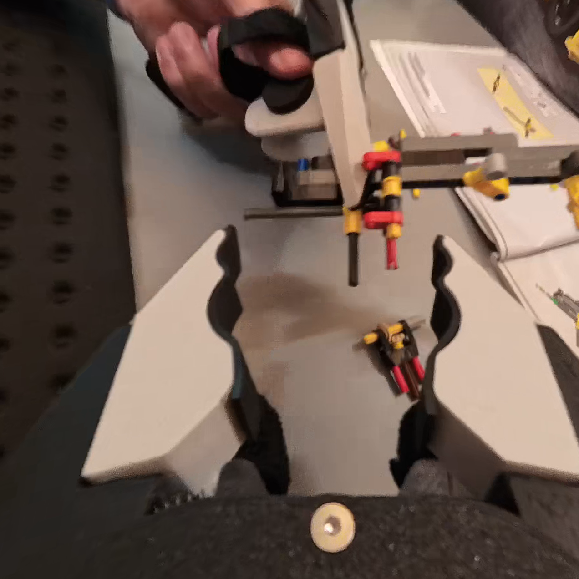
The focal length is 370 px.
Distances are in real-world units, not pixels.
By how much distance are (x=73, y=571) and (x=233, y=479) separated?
22mm

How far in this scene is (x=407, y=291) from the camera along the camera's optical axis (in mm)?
241

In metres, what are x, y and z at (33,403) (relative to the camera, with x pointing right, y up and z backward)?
(-0.099, -0.045, -0.167)

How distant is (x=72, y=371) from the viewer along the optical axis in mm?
174

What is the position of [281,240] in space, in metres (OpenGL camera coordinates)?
(-0.002, 0.032, -0.242)

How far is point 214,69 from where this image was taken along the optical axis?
7.94 inches

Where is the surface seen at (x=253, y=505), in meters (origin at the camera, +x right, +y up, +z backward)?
(-0.004, -0.030, -0.055)

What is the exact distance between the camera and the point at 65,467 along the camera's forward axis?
0.068m

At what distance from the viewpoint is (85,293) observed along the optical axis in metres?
0.189

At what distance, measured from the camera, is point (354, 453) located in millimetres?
195

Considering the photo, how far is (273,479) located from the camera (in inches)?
7.21

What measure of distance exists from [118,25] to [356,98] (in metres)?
0.247

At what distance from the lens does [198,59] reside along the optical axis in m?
0.199

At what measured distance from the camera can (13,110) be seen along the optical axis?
8.83 inches
